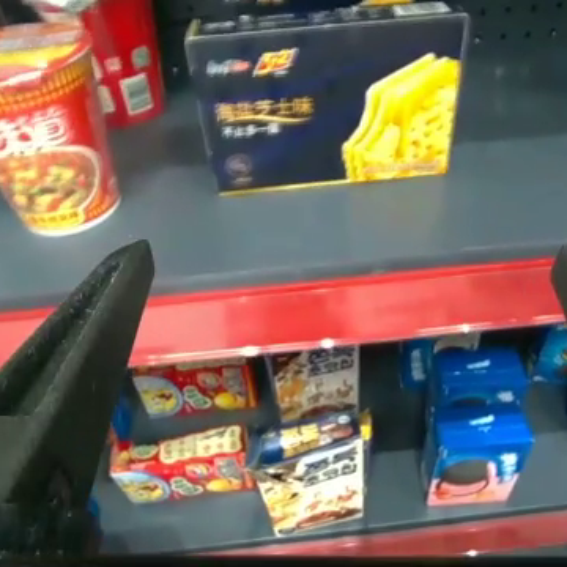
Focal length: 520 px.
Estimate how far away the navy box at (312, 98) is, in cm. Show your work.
Physical span ≈ 15.6 cm
Edge pixels: (199, 108), (457, 86)
Span in the image = sqrt((457 - 199)^2 + (108 - 86)^2) = 259 px
Distance from the camera = focal length * physical span / span in the image = 520 * 15.6 / 259 = 31.3 cm
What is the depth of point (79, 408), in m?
0.088
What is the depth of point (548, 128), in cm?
39.2
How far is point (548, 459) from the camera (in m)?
0.624
